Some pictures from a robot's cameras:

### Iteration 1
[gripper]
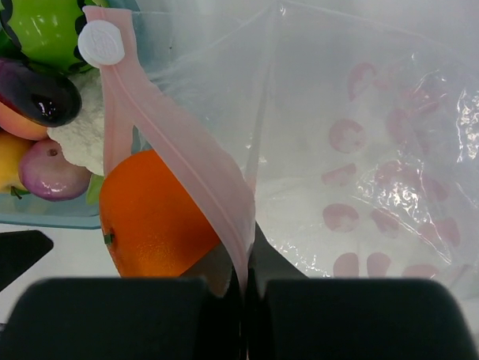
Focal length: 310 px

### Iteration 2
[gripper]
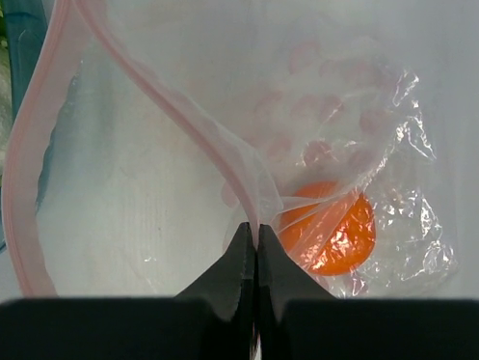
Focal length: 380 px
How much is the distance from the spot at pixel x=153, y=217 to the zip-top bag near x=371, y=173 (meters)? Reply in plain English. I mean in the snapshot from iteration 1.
0.225 metres

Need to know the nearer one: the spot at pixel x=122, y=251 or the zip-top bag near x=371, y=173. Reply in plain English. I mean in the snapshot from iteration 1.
That would be the spot at pixel x=122, y=251.


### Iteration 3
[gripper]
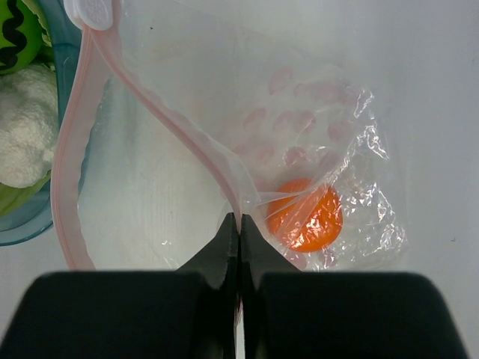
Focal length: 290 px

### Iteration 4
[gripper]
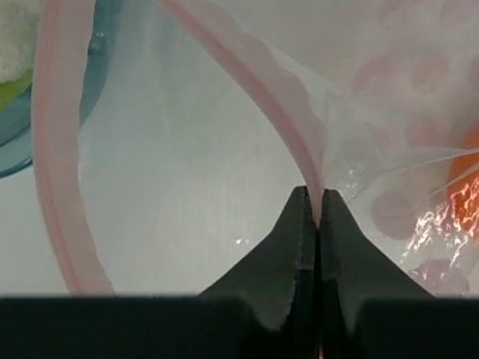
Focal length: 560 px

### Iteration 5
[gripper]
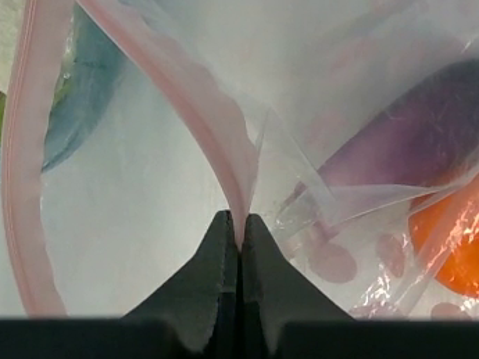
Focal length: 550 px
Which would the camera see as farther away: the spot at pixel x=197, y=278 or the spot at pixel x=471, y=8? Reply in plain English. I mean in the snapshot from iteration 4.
Farther: the spot at pixel x=197, y=278

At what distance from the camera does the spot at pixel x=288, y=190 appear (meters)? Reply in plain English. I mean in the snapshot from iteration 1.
About 0.321 metres from the camera.

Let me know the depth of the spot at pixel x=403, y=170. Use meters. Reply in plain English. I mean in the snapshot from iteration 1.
About 0.280 metres.

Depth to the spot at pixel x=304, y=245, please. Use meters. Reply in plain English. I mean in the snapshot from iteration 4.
Somewhere near 0.103 metres.

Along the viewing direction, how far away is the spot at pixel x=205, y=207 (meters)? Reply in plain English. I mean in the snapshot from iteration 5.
Close to 0.377 metres.

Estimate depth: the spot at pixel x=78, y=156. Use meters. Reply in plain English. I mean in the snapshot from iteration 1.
Maybe 0.307 metres.

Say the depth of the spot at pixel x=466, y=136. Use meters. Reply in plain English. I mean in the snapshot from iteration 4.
The depth is 0.303 metres.

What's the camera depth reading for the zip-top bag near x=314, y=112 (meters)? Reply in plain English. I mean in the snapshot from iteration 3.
The zip-top bag near x=314, y=112 sits about 0.317 metres away.

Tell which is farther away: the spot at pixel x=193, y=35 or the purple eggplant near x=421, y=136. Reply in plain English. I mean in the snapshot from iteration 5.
Looks like the spot at pixel x=193, y=35.

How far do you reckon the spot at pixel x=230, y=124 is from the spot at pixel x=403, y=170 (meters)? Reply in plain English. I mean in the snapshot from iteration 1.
0.172 metres

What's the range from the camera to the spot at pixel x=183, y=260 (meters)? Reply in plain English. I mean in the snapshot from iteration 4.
The camera is 0.375 metres from the spot at pixel x=183, y=260.

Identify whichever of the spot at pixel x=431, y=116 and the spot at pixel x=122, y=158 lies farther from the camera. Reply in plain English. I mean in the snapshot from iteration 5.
The spot at pixel x=122, y=158 sits farther back.

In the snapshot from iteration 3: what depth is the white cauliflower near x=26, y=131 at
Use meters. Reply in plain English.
I'd say 0.250 metres.

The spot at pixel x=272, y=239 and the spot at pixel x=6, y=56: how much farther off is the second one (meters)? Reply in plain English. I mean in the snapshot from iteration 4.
Close to 0.187 metres.

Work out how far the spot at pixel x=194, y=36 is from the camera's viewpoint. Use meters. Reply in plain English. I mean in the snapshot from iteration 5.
Looks like 0.357 metres.

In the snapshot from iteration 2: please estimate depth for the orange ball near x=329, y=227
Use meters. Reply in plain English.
It's 0.300 metres away.

